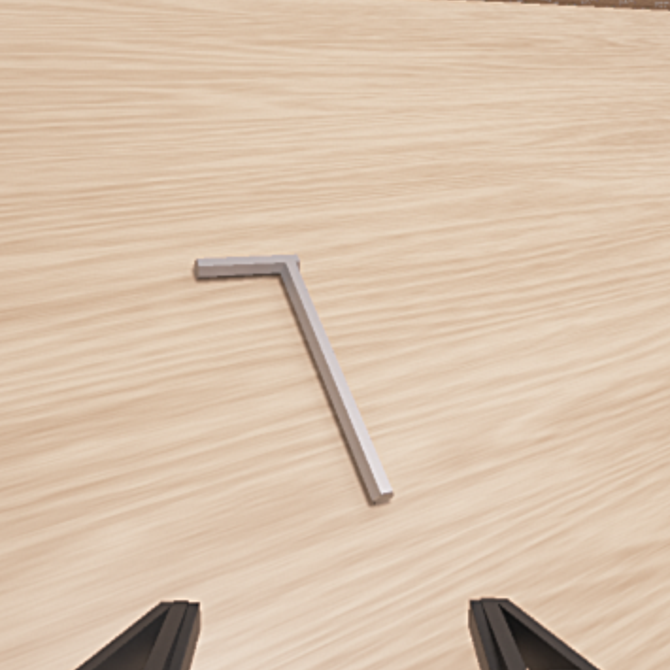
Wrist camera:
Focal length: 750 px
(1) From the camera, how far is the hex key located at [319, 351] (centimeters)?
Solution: It's 21.6 cm away.
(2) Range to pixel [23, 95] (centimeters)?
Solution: Approximately 26.2 cm.
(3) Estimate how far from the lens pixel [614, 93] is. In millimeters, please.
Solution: 407 mm from the camera.
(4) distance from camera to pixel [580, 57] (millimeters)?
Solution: It's roughly 426 mm from the lens.
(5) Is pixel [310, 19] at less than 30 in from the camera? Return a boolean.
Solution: True
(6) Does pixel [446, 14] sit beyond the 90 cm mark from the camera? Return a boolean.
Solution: False
